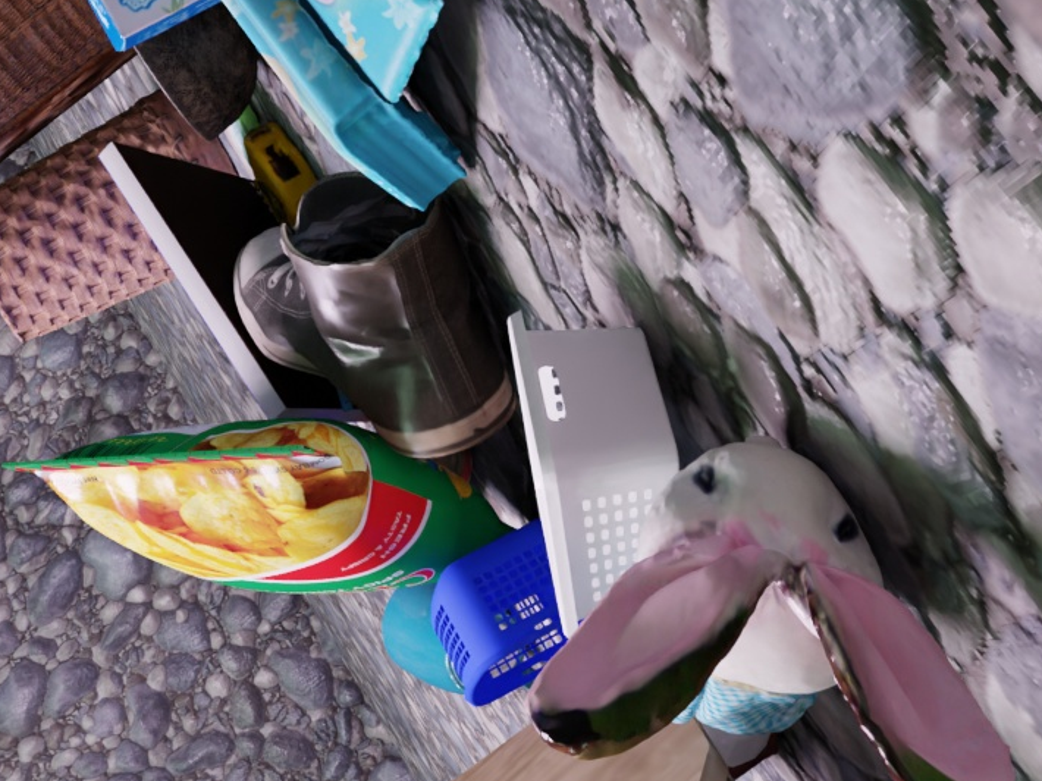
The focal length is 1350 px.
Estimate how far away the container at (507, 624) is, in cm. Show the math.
Edges: (468, 554), (529, 684)
True size ≈ 7.9 cm
Size in the image = √((529 − 468)² + (684 − 554)²) = 144 px
Depth = focal length × true size ÷ size in the image = 1350 × 7.9 ÷ 144 = 74.1 cm
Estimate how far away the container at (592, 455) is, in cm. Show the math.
Edges: (514, 313), (574, 632)
True size ≈ 12.7 cm
Size in the image = √((574 − 514)² + (632 − 313)²) = 325 px
Depth = focal length × true size ÷ size in the image = 1350 × 12.7 ÷ 325 = 52.8 cm
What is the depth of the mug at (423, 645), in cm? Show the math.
Edges: (417, 585), (448, 693)
True size ≈ 8.5 cm
Size in the image = √((448 − 417)² + (693 − 585)²) = 112 px
Depth = focal length × true size ÷ size in the image = 1350 × 8.5 ÷ 112 = 102.5 cm
